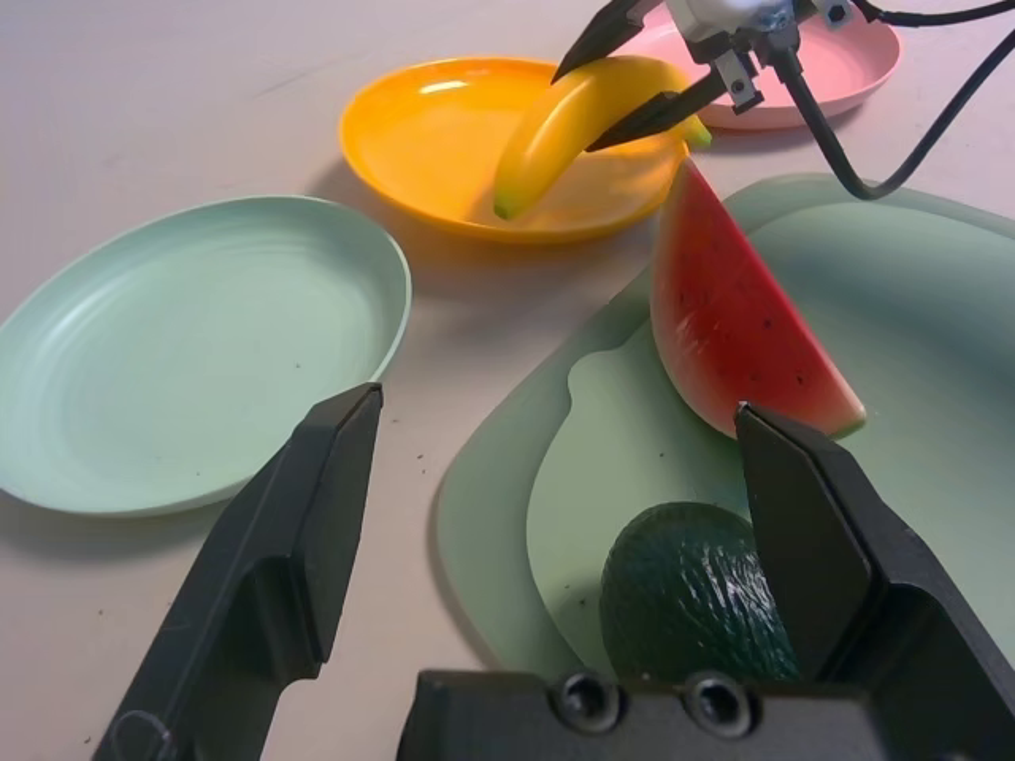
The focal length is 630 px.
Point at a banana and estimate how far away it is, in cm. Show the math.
Pixel: (570, 133)
Edge pixels: (547, 88), (589, 142)
Size in pixels = sqrt((589 - 547)^2 + (142 - 88)^2) = 68 px
Actual size ≈ 3.4 cm
Distance from the camera = focal length * actual size / size in pixels = 630 * 3.4 / 68 = 31.5 cm
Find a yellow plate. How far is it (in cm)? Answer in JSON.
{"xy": [421, 167], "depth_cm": 38.1}
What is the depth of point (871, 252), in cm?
30.2
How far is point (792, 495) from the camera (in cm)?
10.2
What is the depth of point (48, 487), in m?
0.240
